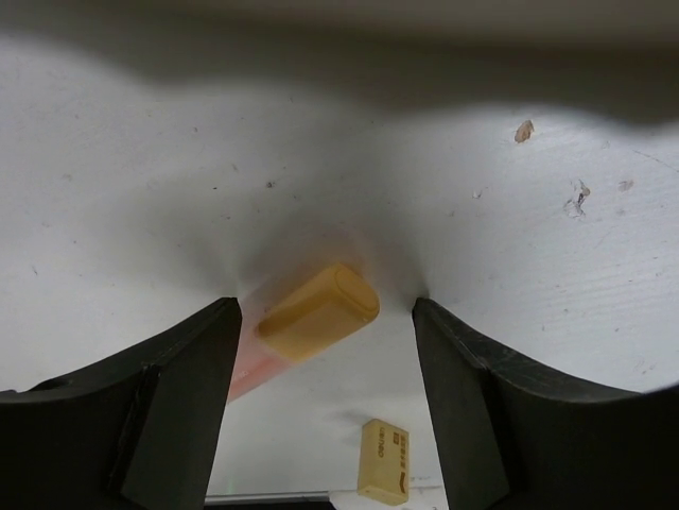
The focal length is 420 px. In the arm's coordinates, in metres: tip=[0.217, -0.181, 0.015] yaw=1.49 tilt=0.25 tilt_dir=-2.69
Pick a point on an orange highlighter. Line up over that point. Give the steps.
Orange highlighter: pixel (335, 303)
Going straight down, the gripper lands at: (326, 306)
Offset right in the image ≈ 0.006 m
Offset up in the image ≈ 0.017 m
Image right, in the arm's axes = (cos(yaw), sin(yaw)) = (cos(1.49), sin(1.49)) = (0.081, 0.997)
Image up, in the arm's axes = (-sin(yaw), cos(yaw)) = (-0.997, 0.081)
Move = offset right · image right + offset up · image up = 0.006 · (0.081, 0.997) + 0.017 · (-0.997, 0.081) = (-0.016, 0.007) m
Target = tip + move = (0.217, -0.181) + (-0.016, 0.007) = (0.201, -0.174) m
Length of the move = √((-0.016)² + 0.007²) = 0.017 m
Already lined up (within 0.02 m)? 0.017 < 0.02, so yes
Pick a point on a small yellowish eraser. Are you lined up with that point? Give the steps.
Small yellowish eraser: pixel (383, 468)
Going straight down, the gripper lands at: (326, 306)
Offset right in the image ≈ 0.025 m
Offset up in the image ≈ -0.086 m
Image right, in the arm's axes = (cos(yaw), sin(yaw)) = (cos(1.49), sin(1.49)) = (0.081, 0.997)
Image up, in the arm's axes = (-sin(yaw), cos(yaw)) = (-0.997, 0.081)
Move = offset right · image right + offset up · image up = 0.025 · (0.081, 0.997) + (-0.086) · (-0.997, 0.081) = (0.088, 0.018) m
Target = tip + move = (0.217, -0.181) + (0.088, 0.018) = (0.305, -0.163) m
Length of the move = √(0.088² + 0.018²) = 0.090 m
Lined up (within 0.02 m)? 0.090 ≥ 0.02, so no
